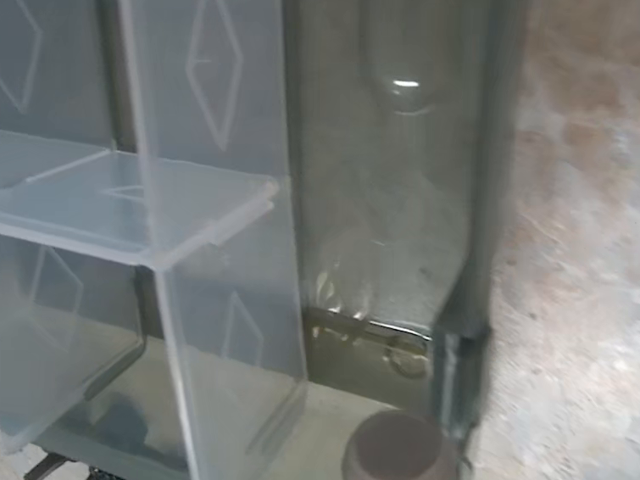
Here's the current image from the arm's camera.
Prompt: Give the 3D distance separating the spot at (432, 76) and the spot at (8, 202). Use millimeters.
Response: 110 millimeters

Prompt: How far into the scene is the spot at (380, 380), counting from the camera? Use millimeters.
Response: 184 millimeters

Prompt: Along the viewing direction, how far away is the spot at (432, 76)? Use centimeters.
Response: 14.1 centimeters

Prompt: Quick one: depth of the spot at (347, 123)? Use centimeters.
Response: 15.6 centimeters

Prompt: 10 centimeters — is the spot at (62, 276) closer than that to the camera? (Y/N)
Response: N

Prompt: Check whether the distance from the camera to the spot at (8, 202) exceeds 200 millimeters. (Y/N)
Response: N

